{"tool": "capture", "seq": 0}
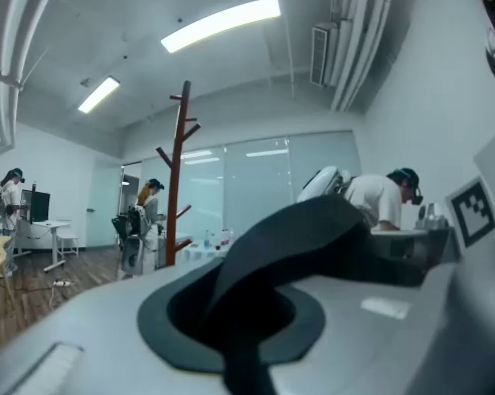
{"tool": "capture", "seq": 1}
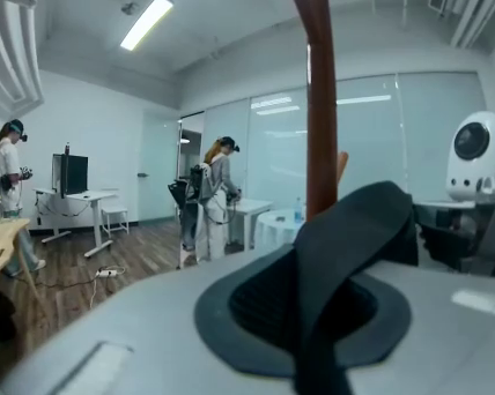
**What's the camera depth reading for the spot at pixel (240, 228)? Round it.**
2.9m

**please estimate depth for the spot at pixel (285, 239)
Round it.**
1.5m

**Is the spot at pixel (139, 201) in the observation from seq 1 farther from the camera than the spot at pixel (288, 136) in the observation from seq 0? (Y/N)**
Y

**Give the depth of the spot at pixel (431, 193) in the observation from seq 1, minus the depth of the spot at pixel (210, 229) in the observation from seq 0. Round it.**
-1.3m

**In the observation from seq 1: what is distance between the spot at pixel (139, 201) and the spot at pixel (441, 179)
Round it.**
5.0m

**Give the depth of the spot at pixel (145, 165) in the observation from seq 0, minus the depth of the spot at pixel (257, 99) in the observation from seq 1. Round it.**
0.6m

